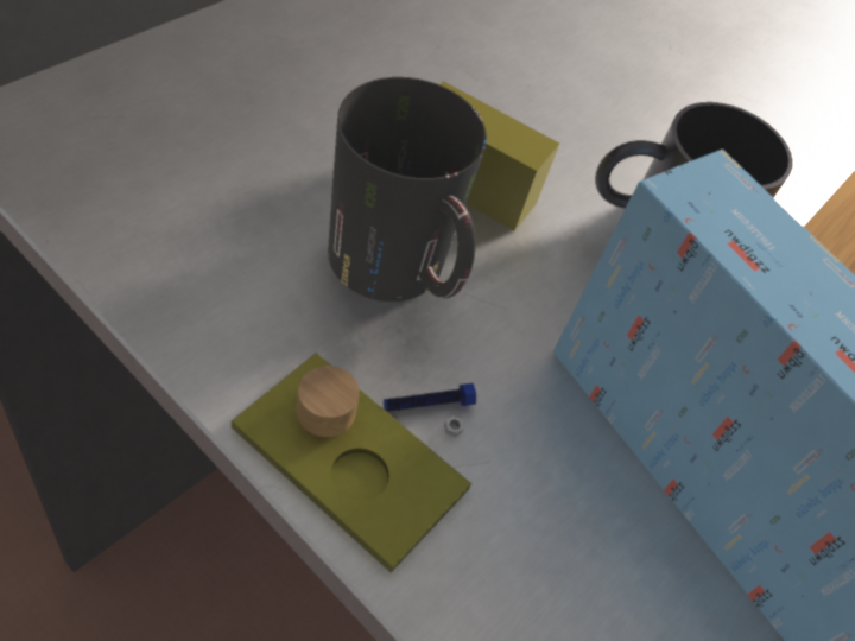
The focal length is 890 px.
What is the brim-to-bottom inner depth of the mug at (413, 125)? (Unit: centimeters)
10.6 cm
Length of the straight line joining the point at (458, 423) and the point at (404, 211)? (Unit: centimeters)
12.1 cm
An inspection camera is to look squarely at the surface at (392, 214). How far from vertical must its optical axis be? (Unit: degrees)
88 degrees
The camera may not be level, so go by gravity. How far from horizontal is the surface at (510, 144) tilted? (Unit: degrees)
0 degrees
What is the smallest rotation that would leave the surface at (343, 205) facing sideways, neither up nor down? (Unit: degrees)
2 degrees
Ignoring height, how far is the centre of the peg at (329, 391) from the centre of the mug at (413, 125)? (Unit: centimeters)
12.7 cm
